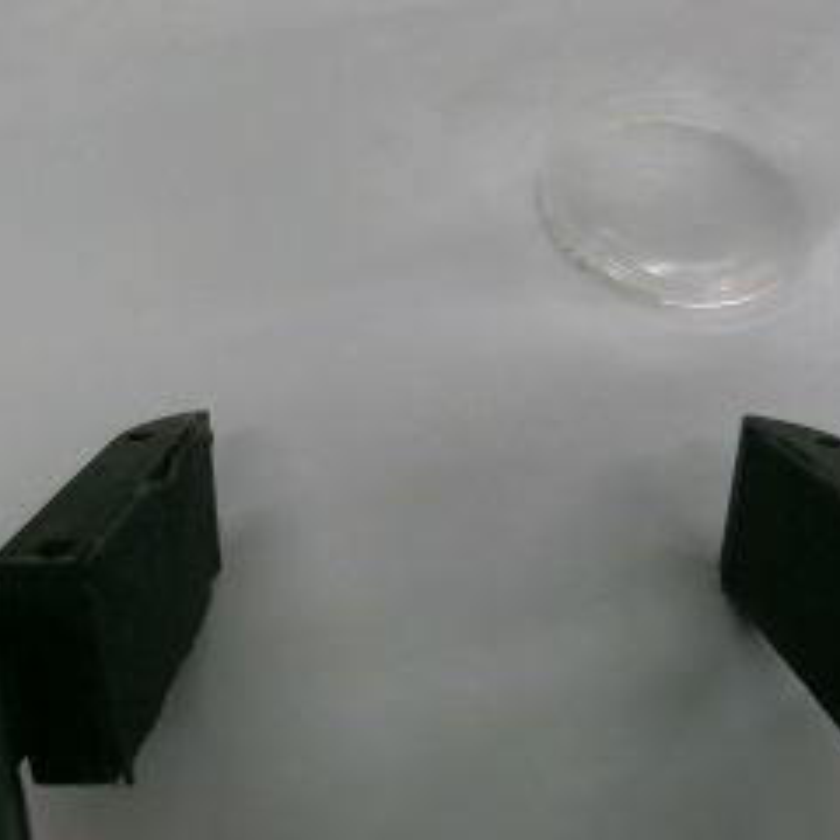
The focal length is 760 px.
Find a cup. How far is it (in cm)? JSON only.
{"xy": [680, 201], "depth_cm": 14.0}
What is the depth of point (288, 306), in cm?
12.9
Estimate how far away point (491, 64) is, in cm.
16.1
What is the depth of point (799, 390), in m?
0.120
